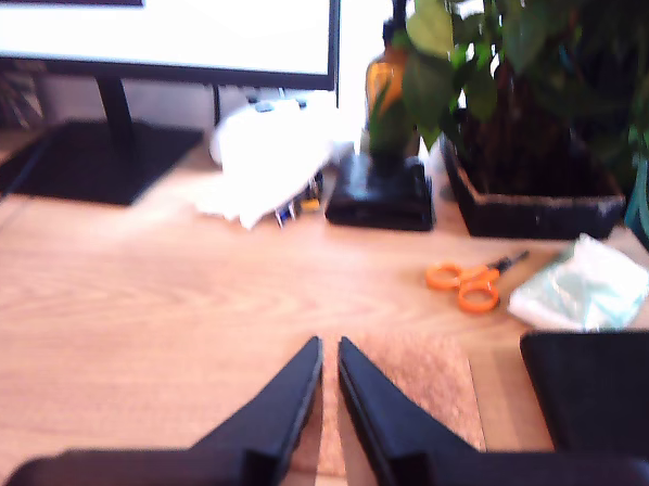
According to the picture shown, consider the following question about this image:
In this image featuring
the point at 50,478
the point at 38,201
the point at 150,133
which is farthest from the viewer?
the point at 150,133

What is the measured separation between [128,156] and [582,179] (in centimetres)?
46.4

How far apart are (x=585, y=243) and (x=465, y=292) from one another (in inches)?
4.17

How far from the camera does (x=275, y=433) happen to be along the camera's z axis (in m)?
0.083

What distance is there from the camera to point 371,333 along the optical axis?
32.7cm

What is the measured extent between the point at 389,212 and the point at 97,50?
0.289m

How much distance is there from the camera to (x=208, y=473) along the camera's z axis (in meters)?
0.054

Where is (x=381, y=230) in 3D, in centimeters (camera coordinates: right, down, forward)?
(5.0, -1.1, 43.5)

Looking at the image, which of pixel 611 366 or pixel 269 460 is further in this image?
pixel 611 366

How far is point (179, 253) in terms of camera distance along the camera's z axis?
16.03 inches

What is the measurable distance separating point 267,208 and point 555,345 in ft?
0.836

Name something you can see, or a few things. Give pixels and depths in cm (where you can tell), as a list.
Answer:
- cork mat [424,381]: 29.1 cm
- plant pot [533,192]

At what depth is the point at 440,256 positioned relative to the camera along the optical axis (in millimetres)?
403

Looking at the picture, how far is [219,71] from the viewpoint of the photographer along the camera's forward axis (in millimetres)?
419

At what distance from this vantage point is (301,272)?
1.263 ft

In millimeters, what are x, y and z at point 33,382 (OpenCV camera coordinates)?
(-176, 84, 298)

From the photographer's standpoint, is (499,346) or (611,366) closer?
(611,366)

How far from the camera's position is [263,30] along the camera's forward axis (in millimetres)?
396
